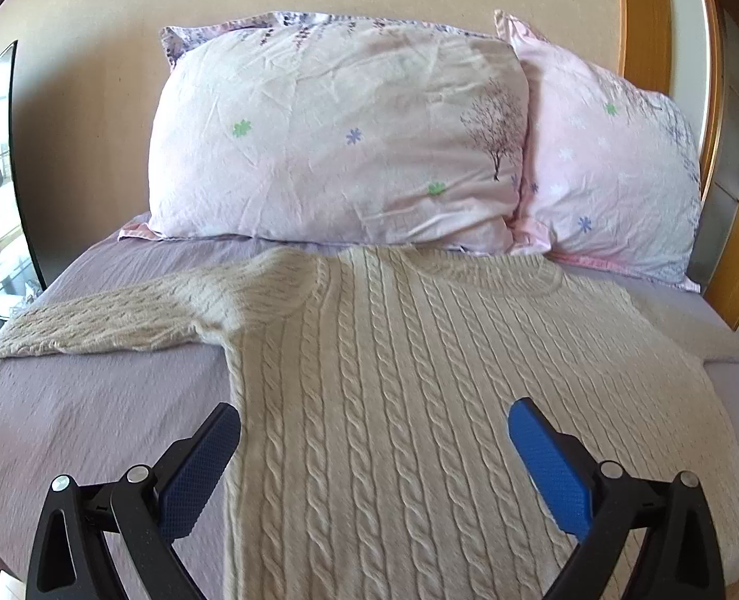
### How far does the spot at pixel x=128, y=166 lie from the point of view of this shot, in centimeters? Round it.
About 50 cm

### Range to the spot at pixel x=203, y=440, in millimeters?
About 79 mm

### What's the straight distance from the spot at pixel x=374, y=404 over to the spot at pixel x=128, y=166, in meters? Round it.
About 0.69 m

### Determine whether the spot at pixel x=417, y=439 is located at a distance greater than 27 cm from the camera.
No

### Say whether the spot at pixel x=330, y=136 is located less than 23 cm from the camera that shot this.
No

